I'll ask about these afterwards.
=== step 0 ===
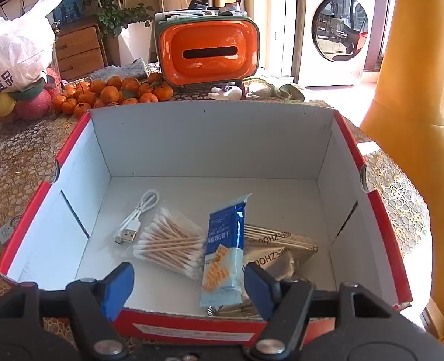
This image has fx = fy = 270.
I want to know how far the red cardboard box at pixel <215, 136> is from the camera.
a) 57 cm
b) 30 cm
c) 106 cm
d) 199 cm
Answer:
b
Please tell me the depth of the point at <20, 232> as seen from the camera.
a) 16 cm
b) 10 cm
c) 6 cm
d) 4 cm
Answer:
a
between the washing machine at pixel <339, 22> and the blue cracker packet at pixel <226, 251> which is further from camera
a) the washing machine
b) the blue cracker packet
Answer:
a
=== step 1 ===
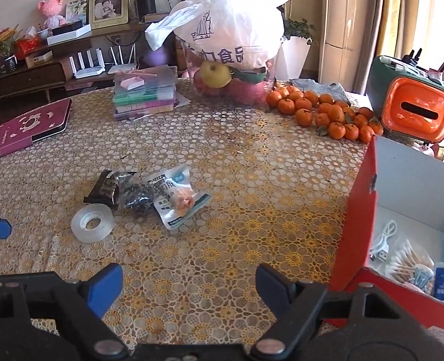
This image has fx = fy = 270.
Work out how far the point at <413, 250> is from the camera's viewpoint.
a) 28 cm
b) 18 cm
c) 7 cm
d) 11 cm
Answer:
a
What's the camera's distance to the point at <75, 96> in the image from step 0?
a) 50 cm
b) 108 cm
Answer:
a
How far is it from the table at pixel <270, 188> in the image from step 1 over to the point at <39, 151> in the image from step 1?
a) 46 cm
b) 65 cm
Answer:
a
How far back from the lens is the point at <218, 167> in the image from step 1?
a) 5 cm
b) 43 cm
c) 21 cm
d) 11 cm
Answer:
b
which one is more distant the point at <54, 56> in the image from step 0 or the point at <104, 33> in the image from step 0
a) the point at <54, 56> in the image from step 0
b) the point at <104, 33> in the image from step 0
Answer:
b
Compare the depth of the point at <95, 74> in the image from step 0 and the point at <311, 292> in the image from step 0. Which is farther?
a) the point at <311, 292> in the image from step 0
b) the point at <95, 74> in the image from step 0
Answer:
b
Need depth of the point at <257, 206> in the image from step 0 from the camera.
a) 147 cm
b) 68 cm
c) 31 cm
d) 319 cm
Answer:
c
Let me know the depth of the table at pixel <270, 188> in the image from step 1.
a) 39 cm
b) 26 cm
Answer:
a
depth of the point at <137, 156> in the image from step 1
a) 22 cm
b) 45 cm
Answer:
b
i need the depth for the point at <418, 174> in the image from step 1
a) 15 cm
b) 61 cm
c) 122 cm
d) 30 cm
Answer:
d
